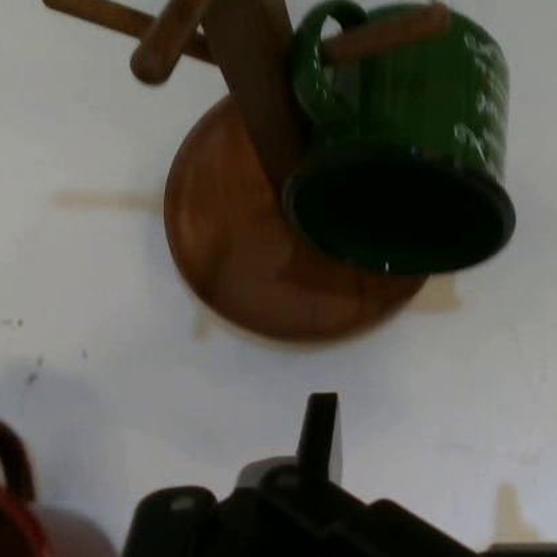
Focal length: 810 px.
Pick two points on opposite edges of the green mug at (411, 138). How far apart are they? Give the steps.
True size ≈ 7.5 cm
Opposite edges: (308, 133), (504, 144)
Size in the image = sqrt((504 - 308)^2 + (144 - 133)^2) = 196 px
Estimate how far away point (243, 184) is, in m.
0.42
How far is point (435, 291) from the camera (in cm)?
41.1
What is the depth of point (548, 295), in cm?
40.4
